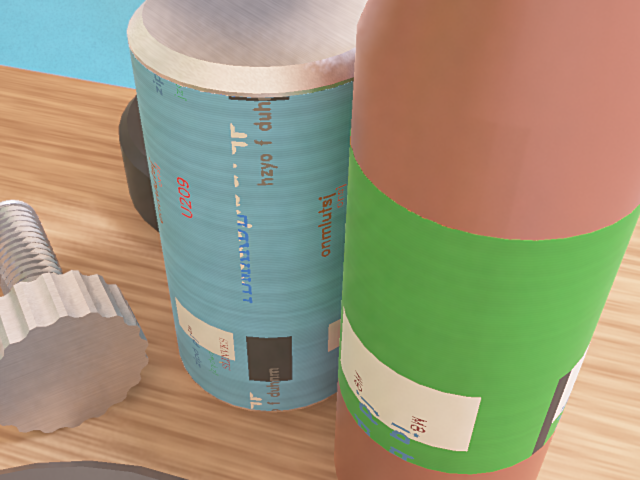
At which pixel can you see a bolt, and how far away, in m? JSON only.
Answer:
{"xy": [59, 333], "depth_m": 0.208}

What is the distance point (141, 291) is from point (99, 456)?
0.229 ft

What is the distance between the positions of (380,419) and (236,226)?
58 mm

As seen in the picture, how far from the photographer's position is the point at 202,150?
0.173 meters

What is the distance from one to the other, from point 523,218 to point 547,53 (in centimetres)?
2.9

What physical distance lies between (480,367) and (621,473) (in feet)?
0.337

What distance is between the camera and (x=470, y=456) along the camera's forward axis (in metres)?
0.175

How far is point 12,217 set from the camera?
0.259 m

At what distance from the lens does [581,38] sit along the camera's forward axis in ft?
0.361

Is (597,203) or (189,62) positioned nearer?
(597,203)

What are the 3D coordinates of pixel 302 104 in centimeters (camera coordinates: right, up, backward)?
(-0.4, 2.9, -16.3)

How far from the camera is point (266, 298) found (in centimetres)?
20.1

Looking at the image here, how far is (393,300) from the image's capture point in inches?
6.00

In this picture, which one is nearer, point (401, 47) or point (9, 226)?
point (401, 47)

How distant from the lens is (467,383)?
6.20 inches

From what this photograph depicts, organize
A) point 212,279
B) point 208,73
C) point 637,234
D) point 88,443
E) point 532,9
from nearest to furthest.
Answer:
1. point 532,9
2. point 208,73
3. point 212,279
4. point 88,443
5. point 637,234

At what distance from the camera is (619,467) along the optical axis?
0.228 m

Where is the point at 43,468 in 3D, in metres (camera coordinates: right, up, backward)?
(-0.075, -0.062, -0.204)
